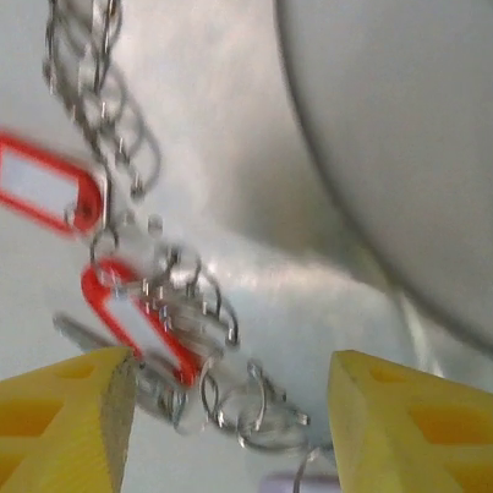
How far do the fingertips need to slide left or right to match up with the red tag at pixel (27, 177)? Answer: Left by 6.3 centimetres
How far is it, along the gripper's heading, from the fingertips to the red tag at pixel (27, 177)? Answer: 6.6 centimetres
